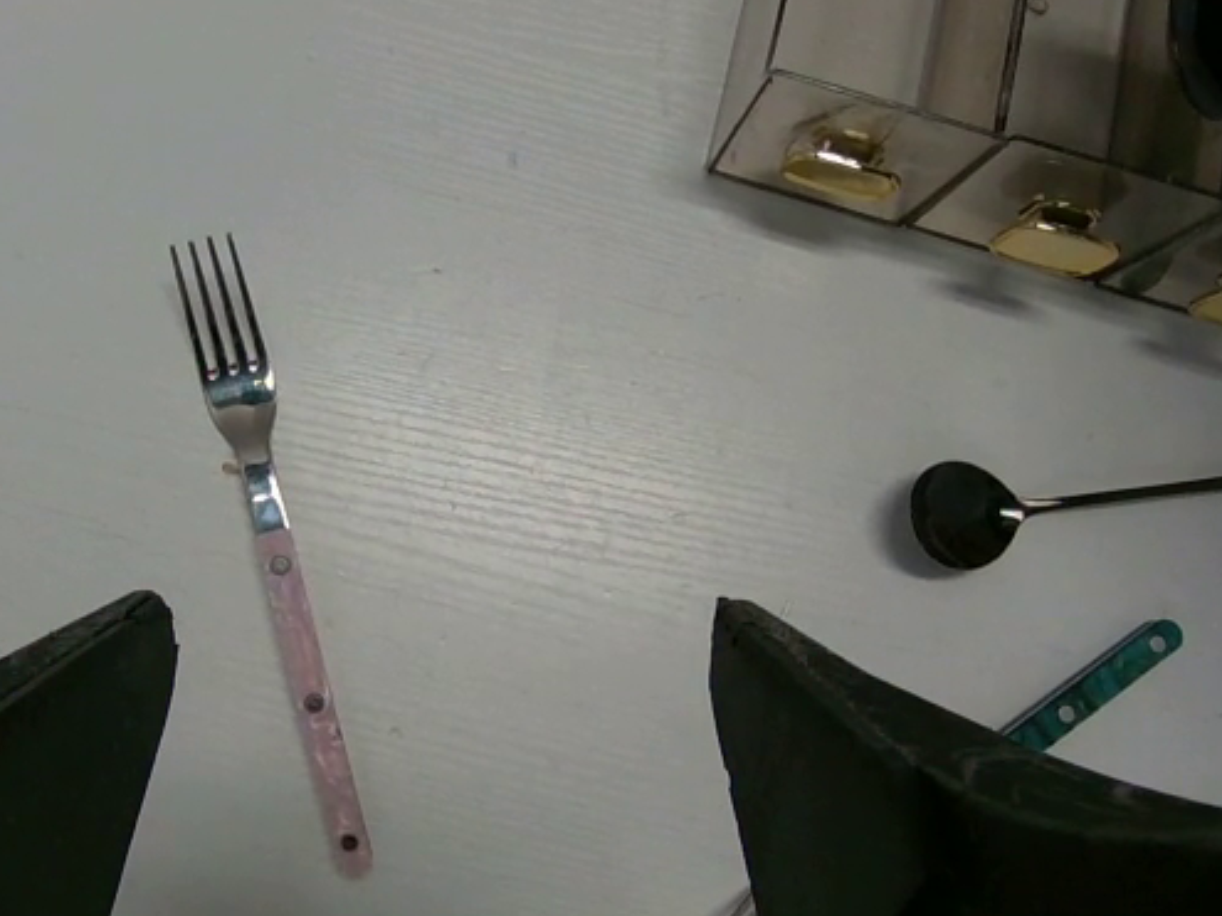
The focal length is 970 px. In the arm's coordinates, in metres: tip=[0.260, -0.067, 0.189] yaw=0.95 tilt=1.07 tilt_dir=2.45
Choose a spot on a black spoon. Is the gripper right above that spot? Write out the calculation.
Black spoon: at (1201, 18)
Going straight down, the gripper lands at: (389, 656)
Gap right in the image ≈ 0.244 m
Gap up in the image ≈ 0.195 m
Image right, in the arm's axes = (cos(yaw), sin(yaw)) = (cos(0.95), sin(0.95)) = (0.582, 0.813)
Image up, in the arm's axes = (-sin(yaw), cos(yaw)) = (-0.813, 0.582)
Move = gap right * image right + gap up * image up = 0.244 * (0.582, 0.813) + 0.195 * (-0.813, 0.582) = (-0.017, 0.312) m
New position = tip + move = (0.260, -0.067) + (-0.017, 0.312) = (0.243, 0.245) m
Length of the move = sqrt((-0.017)^2 + 0.312^2) = 0.312 m
Lined up (within 0.02 m)? 0.312 >= 0.02, so no
